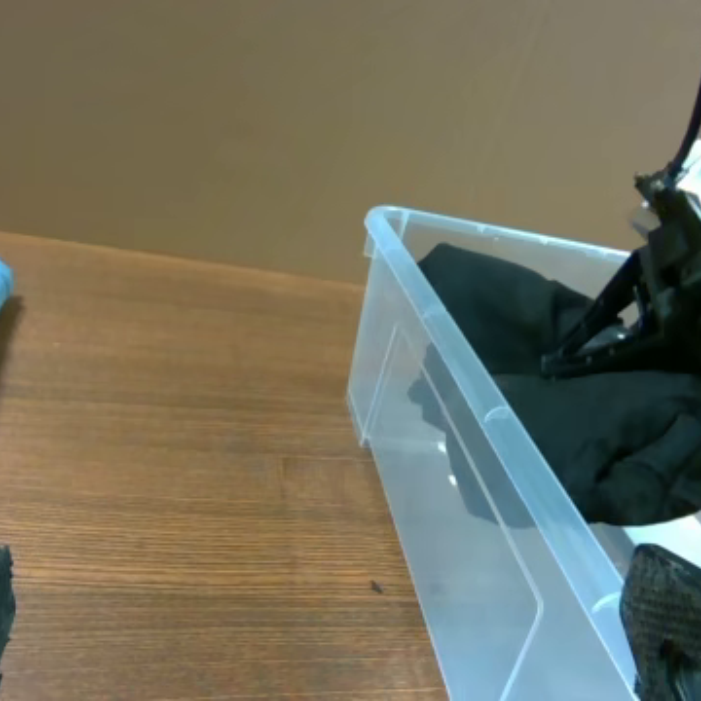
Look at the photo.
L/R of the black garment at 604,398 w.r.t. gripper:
right
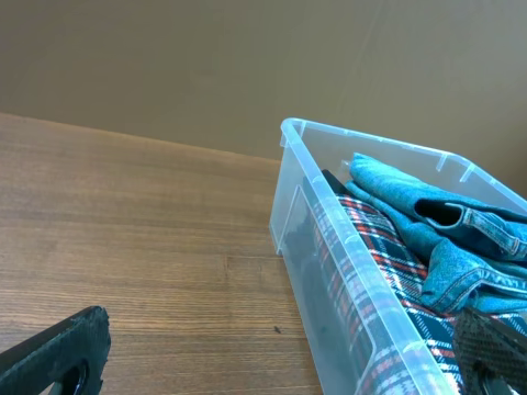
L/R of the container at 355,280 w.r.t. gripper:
right
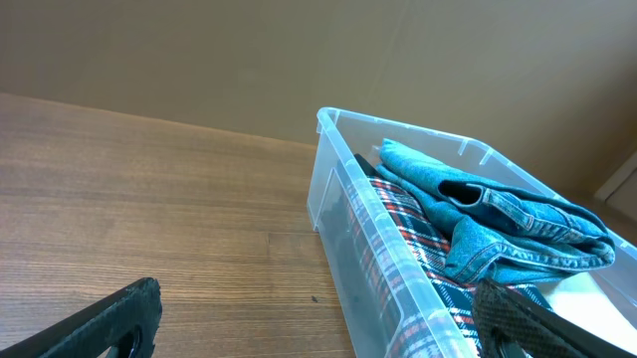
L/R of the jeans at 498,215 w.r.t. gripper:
right
